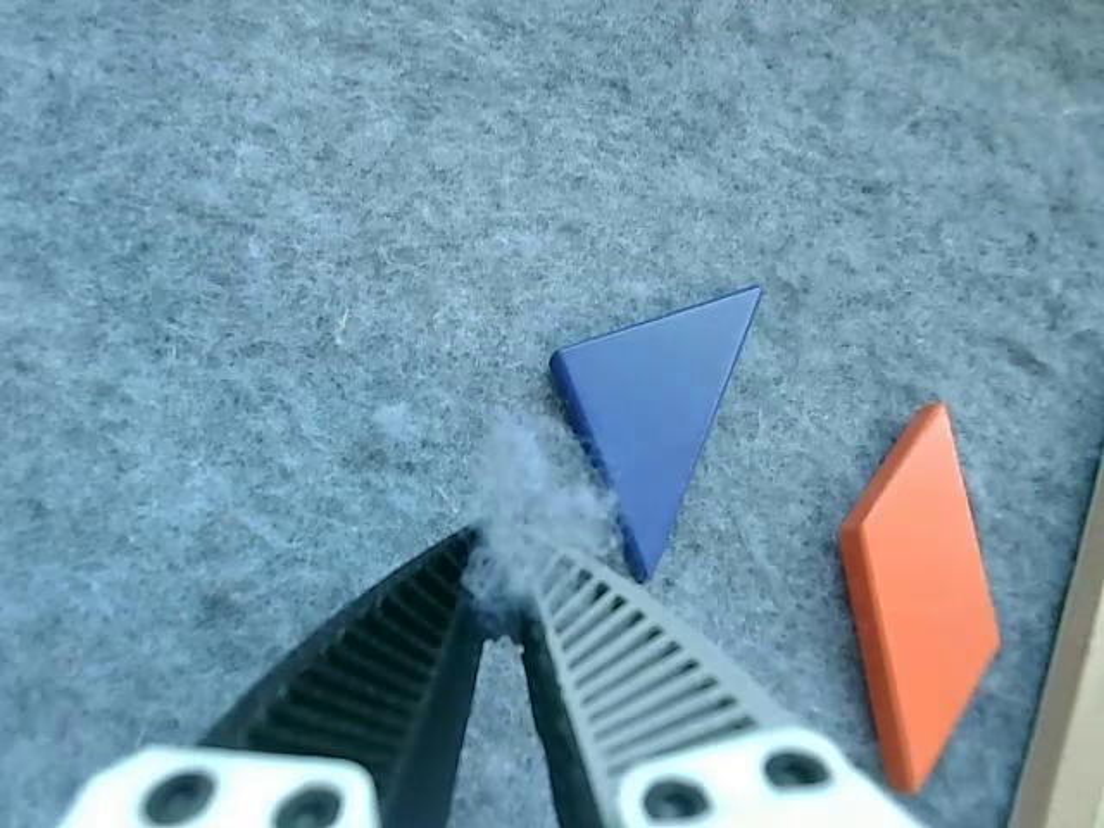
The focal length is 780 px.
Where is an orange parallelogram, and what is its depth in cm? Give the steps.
Position in the image: (922, 592)
Opposite edges: (851, 612), (989, 585)
Size in the image = √((989 − 851)² + (612 − 585)²) = 141 px
Actual size ≈ 2.7 cm
Depth = focal length × actual size / size in the image = 780 × 2.7 / 141 = 14.9 cm
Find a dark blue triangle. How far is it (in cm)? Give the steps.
Position in the image: (661, 399)
Opposite edges: (552, 378), (707, 436)
Size in the image = √((707 − 552)² + (436 − 378)²) = 165 px
Actual size ≈ 3.1 cm
Depth = focal length × actual size / size in the image = 780 × 3.1 / 165 = 14.7 cm
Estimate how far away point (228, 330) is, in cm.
14.6
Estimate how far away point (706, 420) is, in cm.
14.7
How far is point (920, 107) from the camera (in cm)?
18.1
